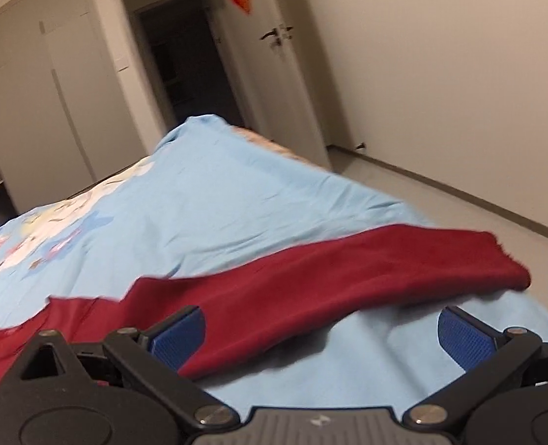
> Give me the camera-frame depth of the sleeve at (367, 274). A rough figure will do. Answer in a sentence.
The camera is separated from the sleeve at (367, 274) by 0.25 m.
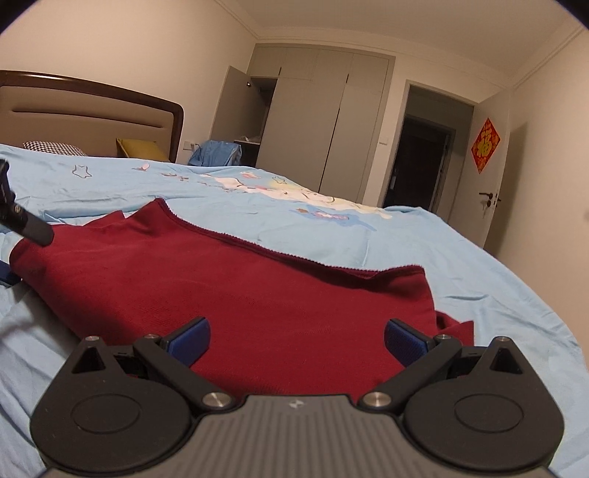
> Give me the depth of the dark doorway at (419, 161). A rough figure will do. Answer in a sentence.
The camera is separated from the dark doorway at (419, 161) by 3.89 m.
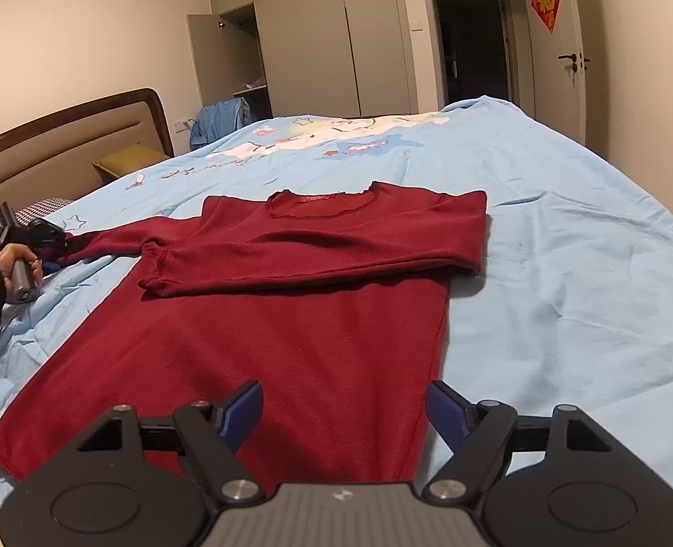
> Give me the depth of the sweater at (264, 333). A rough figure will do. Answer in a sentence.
The camera is separated from the sweater at (264, 333) by 0.26 m.
